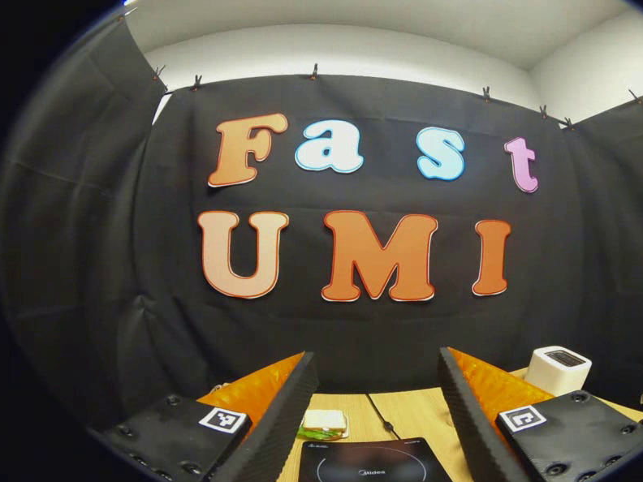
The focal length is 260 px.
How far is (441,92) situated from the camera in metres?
0.86

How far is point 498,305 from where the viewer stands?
747 mm

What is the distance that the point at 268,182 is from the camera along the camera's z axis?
813mm

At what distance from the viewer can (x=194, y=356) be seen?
793 millimetres

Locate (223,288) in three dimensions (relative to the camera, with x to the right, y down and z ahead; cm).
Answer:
(-32.4, 17.3, 79.3)

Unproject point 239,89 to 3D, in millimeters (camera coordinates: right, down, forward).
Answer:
(-394, -722, 903)

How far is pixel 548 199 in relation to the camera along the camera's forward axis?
0.77 metres

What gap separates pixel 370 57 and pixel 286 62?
2.199ft

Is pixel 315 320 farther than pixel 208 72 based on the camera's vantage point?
No

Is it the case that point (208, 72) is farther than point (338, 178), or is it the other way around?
point (208, 72)

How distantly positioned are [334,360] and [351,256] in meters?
0.40

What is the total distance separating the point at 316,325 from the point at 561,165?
135.4 cm

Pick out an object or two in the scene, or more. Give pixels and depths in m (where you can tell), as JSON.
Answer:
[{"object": "sandwich", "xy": [325, 423], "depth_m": 0.512}, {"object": "cooktop", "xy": [376, 477]}]

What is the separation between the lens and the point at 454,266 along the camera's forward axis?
75.3cm

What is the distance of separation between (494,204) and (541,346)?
786 mm

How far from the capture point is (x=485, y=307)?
747 mm

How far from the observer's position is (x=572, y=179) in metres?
0.78

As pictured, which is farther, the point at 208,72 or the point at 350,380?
the point at 208,72
